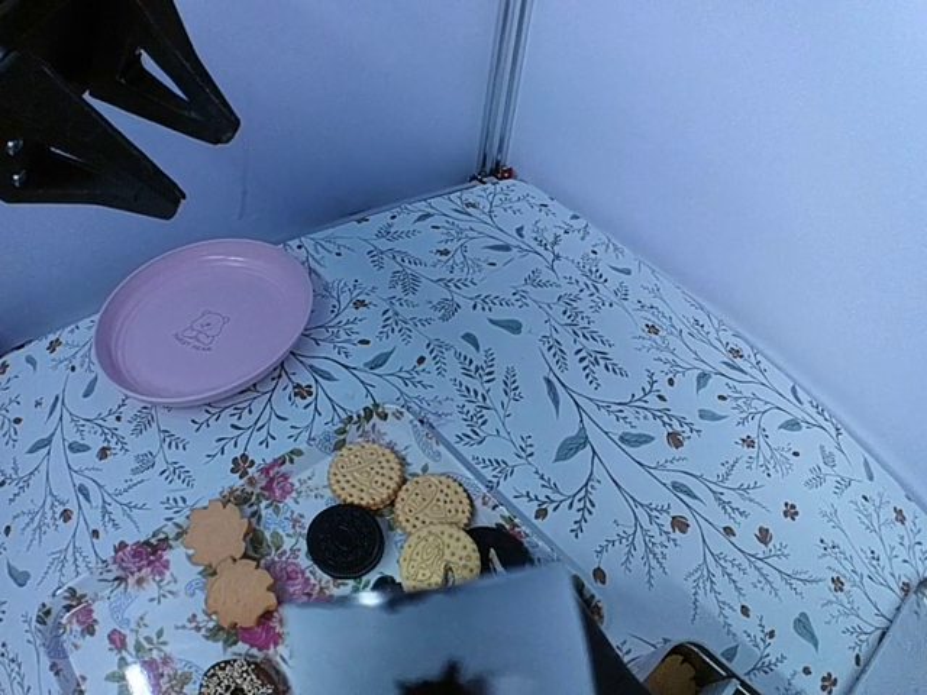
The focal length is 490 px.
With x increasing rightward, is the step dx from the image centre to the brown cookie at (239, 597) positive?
no
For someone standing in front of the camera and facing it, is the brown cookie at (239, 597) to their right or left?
right
